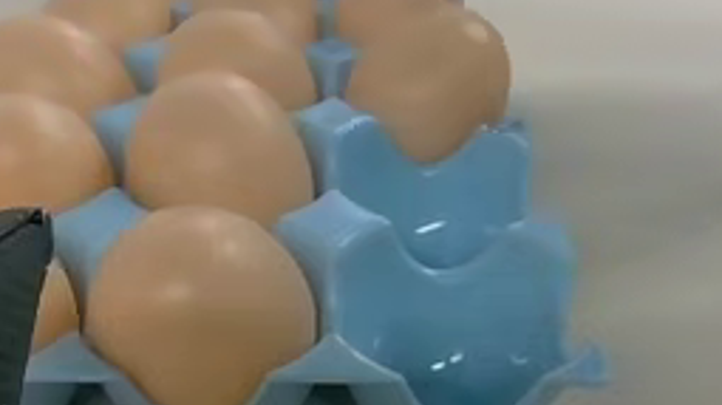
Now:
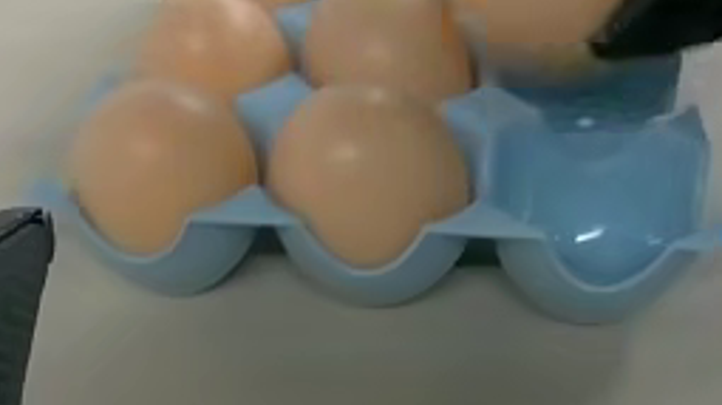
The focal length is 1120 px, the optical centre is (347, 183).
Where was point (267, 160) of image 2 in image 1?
[87, 299]
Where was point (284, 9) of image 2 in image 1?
[105, 110]
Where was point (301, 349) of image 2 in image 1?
out of view
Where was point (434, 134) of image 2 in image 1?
[275, 265]
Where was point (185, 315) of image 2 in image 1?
out of view
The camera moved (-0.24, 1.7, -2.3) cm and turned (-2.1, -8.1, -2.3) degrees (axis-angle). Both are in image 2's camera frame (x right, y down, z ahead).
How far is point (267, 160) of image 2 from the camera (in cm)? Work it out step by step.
Same point in image 1: (87, 299)
Lens distortion: small
With the camera's turn undone = (87, 299) rotated by (2.1, 8.1, 2.3) degrees = (247, 248)
Shift in y = 248 − 160 = 88 px
Pixels from centre = 248 − 183 = 65 px
Depth = (focal length × move down − pixels from centre × move ahead) ÷ shift = (1120 × 1.7 − 65 × (-2.3)) ÷ 88 = (1904 − (-149.5)) ÷ 88 = 2053.5 ÷ 88 = 23.3 cm
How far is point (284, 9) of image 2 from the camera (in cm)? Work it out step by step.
Same point in image 1: (105, 110)
Lens distortion: small
With the camera's turn undone = (105, 110) rotated by (2.1, 8.1, 2.3) degrees = (270, 64)
Shift in y = 64 − 9 = 55 px
Pixels from centre = 64 − 183 = -119 px
Depth = (focal length × move down − pixels from centre × move ahead) ÷ shift = (1120 × 1.7 − (-119) × (-2.3)) ÷ 55 = (1904 − 273.7) ÷ 55 = 1630.3 ÷ 55 = 29.6 cm
